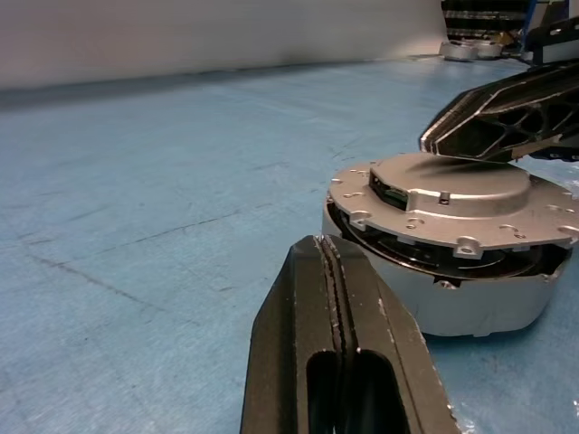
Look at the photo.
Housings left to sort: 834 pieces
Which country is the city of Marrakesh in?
Marrakesh is in Morocco.
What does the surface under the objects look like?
It is a flat, light blue surface with some dark scuff marks.
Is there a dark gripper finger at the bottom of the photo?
Yes, there is.
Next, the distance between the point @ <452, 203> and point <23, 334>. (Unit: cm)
Roughly 16.1 centimeters
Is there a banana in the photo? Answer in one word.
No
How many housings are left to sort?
834 pieces
